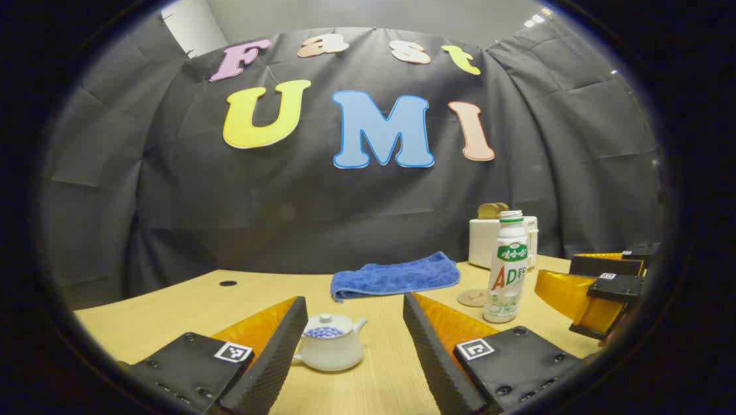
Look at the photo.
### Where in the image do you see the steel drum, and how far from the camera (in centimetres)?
This photo doesn't show any steel drum.

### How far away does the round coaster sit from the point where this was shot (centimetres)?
Its depth is about 36.8 centimeters.

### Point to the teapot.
(331, 342)

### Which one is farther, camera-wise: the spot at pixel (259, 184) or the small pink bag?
This image doesn't seem to have a small pink bag in it.

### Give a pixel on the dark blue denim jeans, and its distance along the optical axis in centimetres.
I can't tell, because I don't see any dark blue denim jeans.

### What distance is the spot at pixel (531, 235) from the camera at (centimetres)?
It's roughly 45.3 centimeters from the lens.

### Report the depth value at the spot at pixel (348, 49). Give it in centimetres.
Close to 70.3 centimeters.

